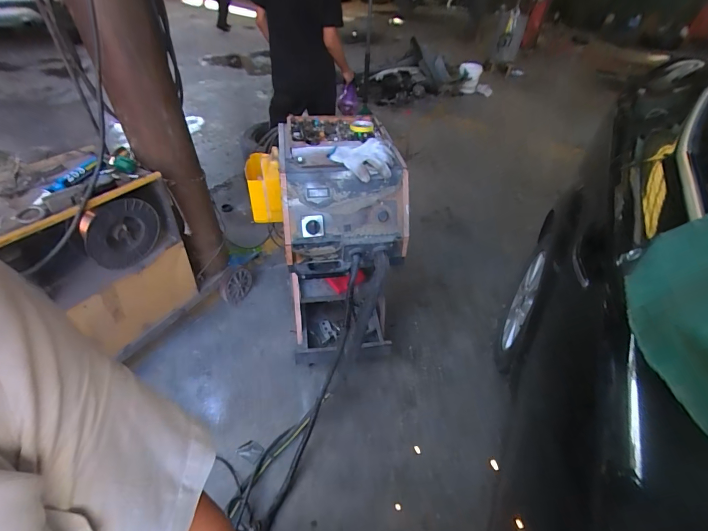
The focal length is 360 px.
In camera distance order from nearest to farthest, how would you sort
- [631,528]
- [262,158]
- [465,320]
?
[631,528]
[262,158]
[465,320]

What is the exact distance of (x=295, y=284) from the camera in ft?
4.414

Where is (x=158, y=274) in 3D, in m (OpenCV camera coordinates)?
(-0.741, 0.033, 1.345)

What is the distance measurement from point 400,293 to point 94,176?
132.9 cm

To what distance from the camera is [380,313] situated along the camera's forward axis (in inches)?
56.16

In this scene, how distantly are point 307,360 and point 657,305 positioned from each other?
47.94 inches

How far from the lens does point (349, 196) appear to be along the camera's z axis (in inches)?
40.92

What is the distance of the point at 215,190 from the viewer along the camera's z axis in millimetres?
2318

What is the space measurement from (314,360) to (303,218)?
27.85 inches

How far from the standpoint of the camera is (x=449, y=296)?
5.888 ft

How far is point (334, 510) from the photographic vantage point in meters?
1.124

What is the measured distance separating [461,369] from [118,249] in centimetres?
138.6

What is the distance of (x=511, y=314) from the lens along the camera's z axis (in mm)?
1541

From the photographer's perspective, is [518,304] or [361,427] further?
[518,304]

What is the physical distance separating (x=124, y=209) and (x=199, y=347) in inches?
26.50

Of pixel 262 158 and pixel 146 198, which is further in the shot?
pixel 146 198

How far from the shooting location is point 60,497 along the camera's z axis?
0.179 metres

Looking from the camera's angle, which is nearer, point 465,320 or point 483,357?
point 483,357

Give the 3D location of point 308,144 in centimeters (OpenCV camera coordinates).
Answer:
(-13.4, -36.0, 105.7)

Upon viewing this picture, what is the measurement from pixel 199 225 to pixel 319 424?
926mm

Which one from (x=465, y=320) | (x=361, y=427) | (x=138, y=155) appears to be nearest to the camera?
(x=138, y=155)

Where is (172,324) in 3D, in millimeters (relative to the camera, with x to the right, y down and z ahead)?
(-790, 257, 1545)

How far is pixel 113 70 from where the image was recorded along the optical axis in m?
1.027
